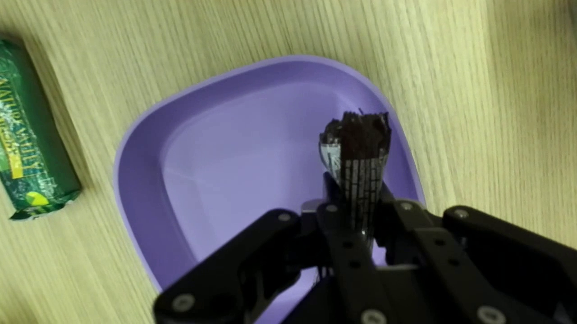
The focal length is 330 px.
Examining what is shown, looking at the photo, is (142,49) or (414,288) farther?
(142,49)

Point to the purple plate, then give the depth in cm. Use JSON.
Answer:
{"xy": [235, 153], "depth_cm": 22.6}

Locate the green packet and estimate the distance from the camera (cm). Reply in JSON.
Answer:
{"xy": [26, 135], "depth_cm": 21.2}

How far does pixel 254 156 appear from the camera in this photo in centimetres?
22.6

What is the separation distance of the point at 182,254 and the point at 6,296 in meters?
0.16

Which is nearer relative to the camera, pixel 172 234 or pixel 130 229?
pixel 130 229

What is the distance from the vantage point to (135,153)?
0.693 ft

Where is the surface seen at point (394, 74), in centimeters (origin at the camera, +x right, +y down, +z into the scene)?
(6.5, -5.3, 20.9)

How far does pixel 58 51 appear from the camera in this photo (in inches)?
8.62

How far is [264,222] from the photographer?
0.12m

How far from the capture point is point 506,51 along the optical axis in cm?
20.1

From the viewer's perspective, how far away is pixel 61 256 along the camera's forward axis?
25.8cm

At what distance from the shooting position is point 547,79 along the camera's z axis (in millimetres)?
204

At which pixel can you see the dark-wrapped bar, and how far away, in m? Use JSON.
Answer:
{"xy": [365, 139], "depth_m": 0.136}

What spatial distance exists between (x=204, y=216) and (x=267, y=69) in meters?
0.12

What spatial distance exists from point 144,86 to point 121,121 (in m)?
0.03

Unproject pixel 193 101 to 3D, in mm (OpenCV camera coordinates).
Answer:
(-60, -35, 203)

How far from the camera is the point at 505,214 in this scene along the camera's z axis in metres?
0.23

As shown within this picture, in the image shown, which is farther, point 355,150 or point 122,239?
point 122,239

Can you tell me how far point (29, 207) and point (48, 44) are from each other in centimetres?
11.2
